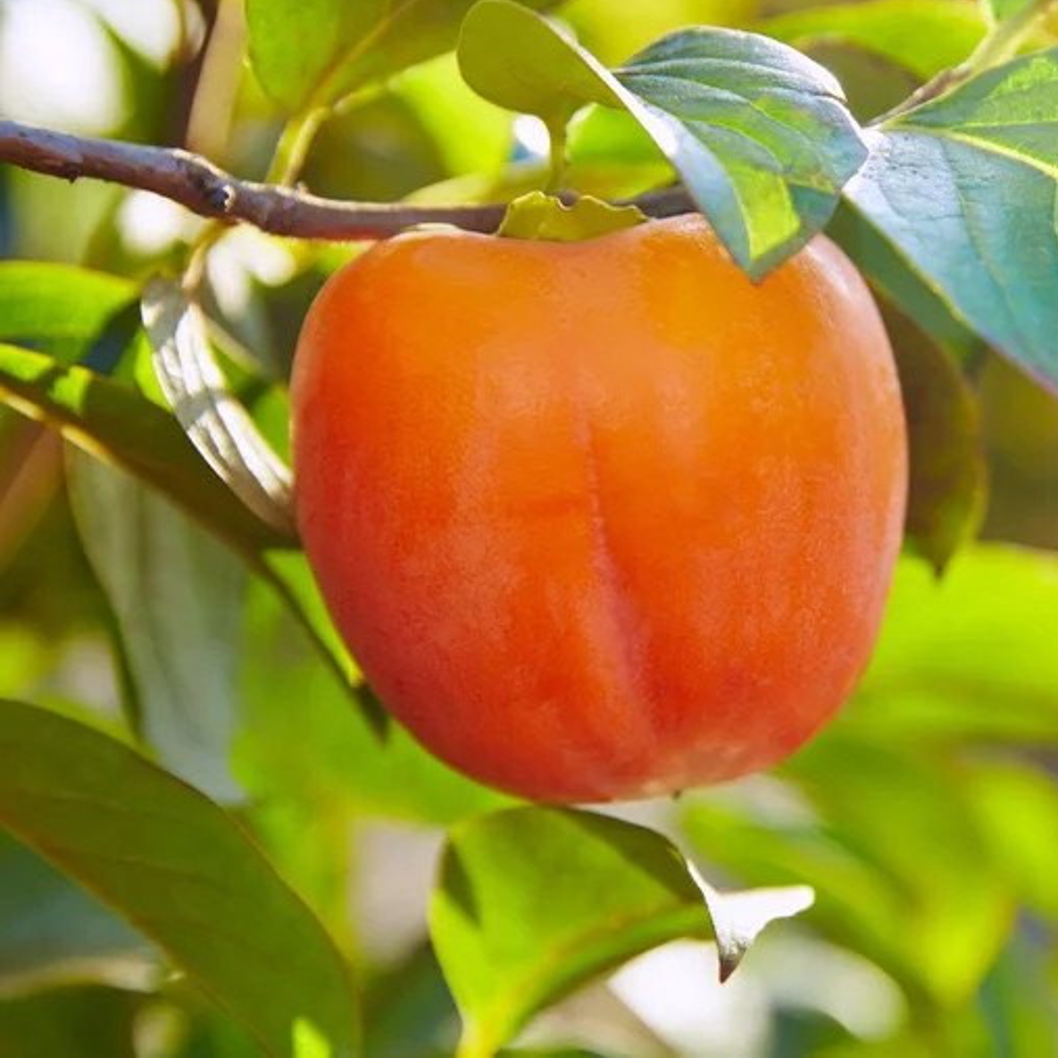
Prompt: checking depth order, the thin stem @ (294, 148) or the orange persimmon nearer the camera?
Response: orange persimmon

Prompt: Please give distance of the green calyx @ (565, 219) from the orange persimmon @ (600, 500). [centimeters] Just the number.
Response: 3.7

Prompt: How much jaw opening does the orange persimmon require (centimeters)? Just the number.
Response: 7.0

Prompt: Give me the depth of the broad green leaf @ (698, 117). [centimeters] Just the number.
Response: 26.1

